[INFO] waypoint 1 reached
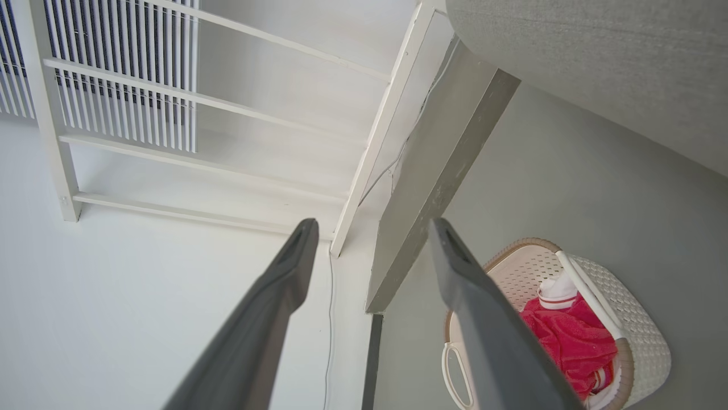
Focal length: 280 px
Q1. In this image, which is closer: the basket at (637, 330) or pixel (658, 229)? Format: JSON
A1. {"result": "basket at (637, 330)"}

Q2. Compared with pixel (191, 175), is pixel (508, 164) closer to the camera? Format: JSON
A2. {"result": true}

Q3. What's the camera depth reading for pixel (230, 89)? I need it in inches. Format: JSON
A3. {"result_in": 36.3}

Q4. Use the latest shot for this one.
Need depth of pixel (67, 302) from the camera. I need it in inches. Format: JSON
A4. {"result_in": 30.6}

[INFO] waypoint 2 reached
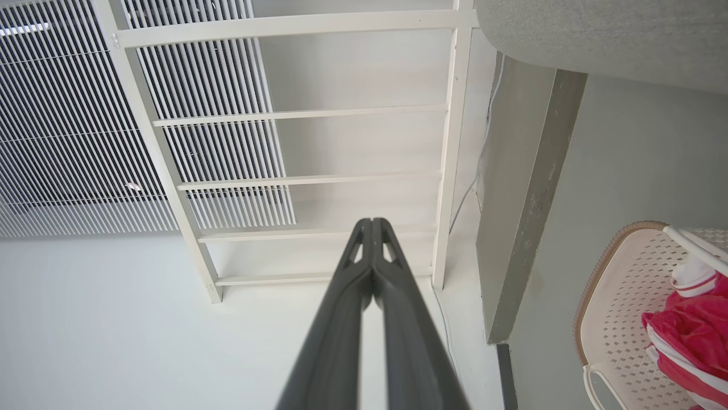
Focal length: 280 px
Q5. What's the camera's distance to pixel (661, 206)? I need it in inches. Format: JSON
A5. {"result_in": 17.3}

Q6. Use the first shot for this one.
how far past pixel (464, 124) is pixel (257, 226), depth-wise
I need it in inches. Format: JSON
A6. {"result_in": 10.2}

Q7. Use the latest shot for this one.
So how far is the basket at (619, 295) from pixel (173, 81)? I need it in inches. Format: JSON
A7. {"result_in": 43.0}

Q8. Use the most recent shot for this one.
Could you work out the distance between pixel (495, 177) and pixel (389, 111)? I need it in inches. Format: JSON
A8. {"result_in": 16.5}

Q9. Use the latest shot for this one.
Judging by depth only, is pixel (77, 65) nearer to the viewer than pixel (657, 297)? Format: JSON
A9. {"result": false}

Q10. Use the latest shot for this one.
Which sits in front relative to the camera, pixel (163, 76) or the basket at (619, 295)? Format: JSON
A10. {"result": "basket at (619, 295)"}

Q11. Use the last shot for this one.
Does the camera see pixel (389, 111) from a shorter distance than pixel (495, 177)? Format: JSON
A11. {"result": true}

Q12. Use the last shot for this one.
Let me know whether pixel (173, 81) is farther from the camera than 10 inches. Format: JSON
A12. {"result": true}

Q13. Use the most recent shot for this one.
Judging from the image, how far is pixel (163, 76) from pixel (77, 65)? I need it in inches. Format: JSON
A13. {"result_in": 14.0}

